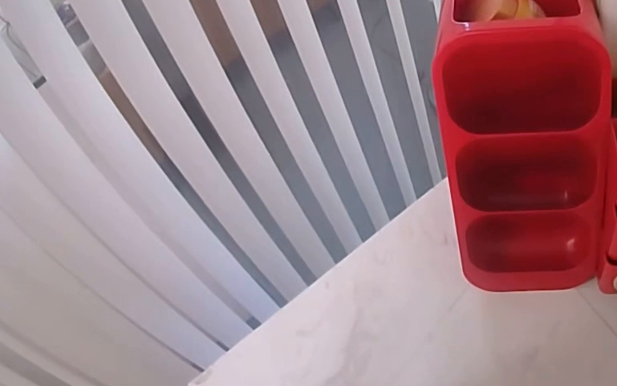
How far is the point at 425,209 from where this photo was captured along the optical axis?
51.7 cm

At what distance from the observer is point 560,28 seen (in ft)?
0.903

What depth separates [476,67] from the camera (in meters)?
0.315

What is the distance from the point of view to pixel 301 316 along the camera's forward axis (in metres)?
0.503
